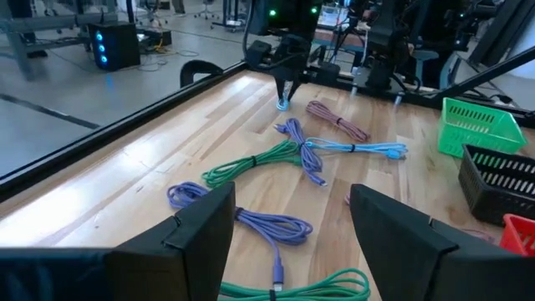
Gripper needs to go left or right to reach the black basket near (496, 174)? Going by the photo, right.
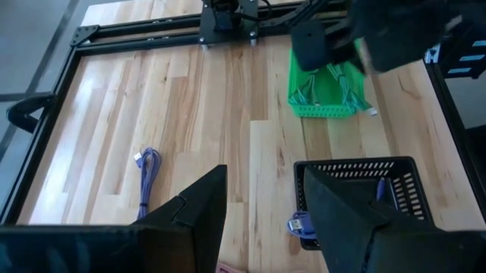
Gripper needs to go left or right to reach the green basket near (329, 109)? Going by the photo, right.
